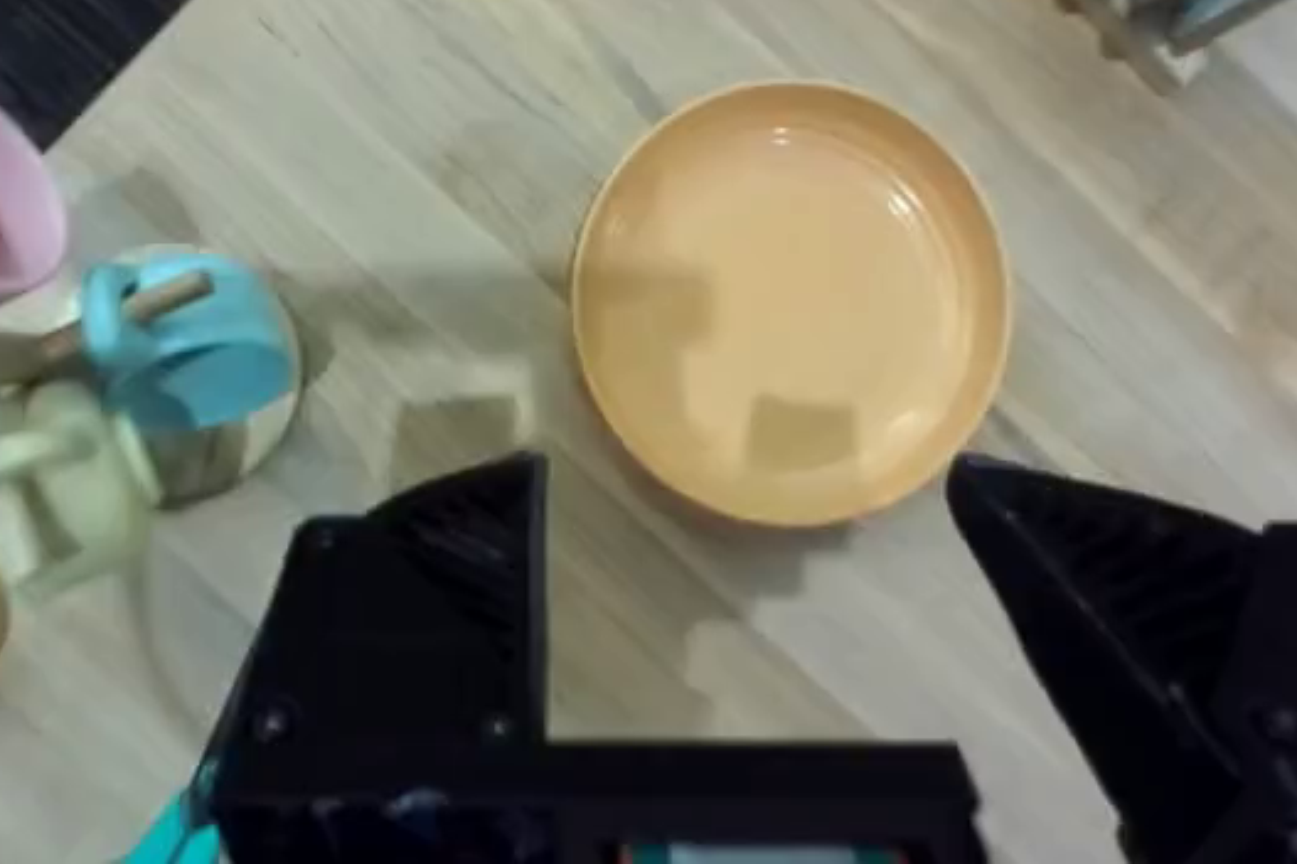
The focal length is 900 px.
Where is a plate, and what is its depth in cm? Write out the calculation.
Pixel: (791, 311)
Edge pixels: (637, 457), (943, 151)
Apparent size = sqrt((943 - 637)^2 + (457 - 151)^2) = 433 px
Real size: about 17.6 cm
Depth = focal length * real size / apparent size = 900 * 17.6 / 433 = 36.6 cm
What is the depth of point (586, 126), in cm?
37.6
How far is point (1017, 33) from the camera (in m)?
0.385
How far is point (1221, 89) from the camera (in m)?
0.389
